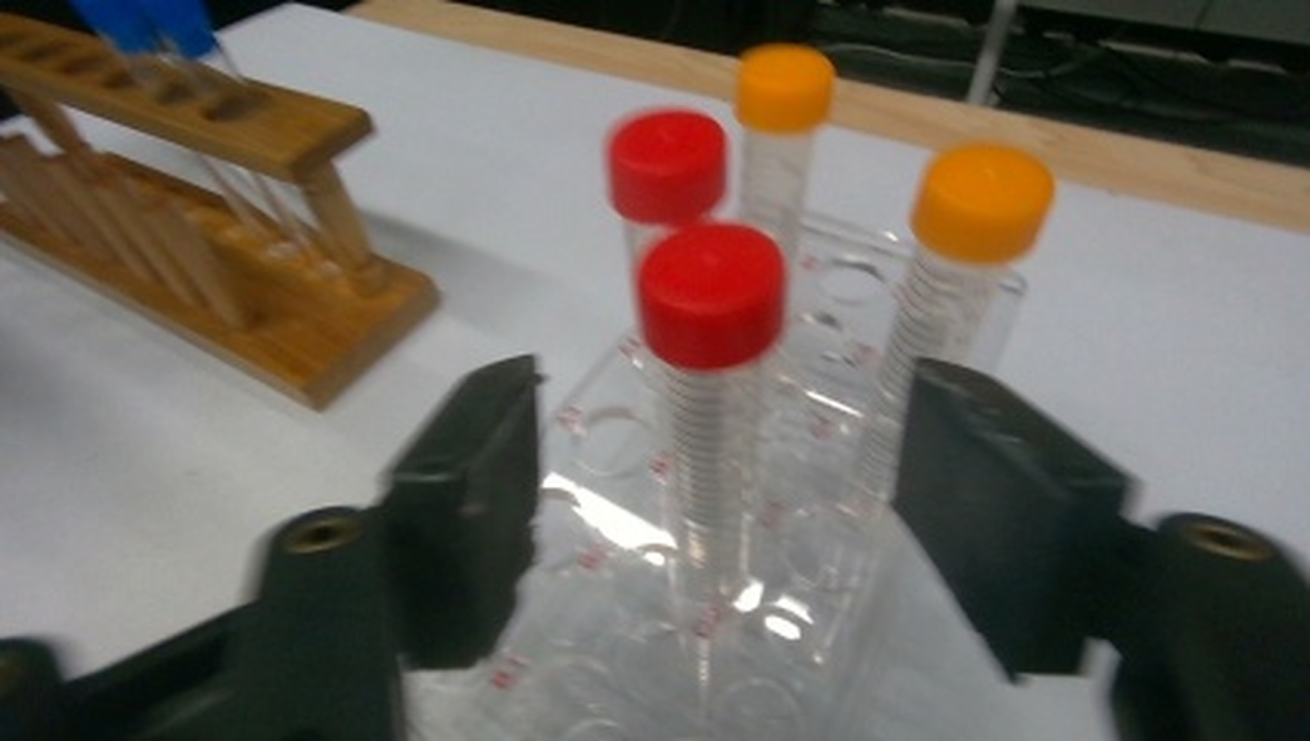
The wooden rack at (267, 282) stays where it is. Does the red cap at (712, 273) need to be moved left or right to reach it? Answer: left
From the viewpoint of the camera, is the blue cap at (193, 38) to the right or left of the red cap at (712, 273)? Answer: left
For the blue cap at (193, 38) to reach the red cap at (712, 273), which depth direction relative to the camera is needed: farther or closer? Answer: closer
